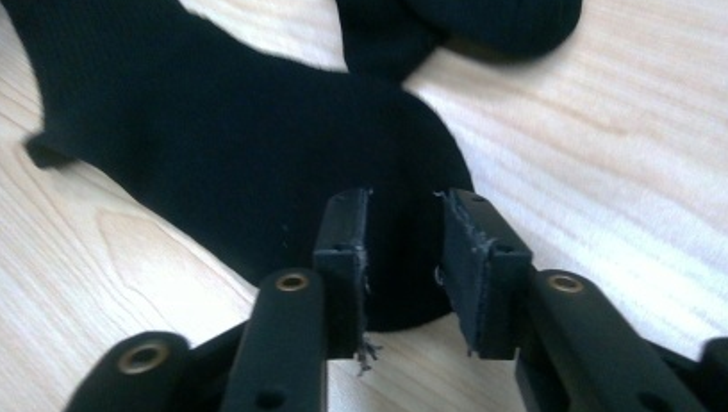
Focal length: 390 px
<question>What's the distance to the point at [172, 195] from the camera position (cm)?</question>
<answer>Estimated at 13.3 cm.</answer>
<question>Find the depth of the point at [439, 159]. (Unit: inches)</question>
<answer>It's about 4.4 in away.</answer>
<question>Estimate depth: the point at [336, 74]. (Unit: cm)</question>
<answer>Roughly 14.3 cm from the viewpoint.</answer>
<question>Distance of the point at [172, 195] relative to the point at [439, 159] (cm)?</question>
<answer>It comes to 9.1 cm.</answer>
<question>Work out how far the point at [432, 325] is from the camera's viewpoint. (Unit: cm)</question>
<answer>10.3 cm, roughly.</answer>
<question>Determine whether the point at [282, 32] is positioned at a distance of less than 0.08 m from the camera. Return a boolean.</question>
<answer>False</answer>
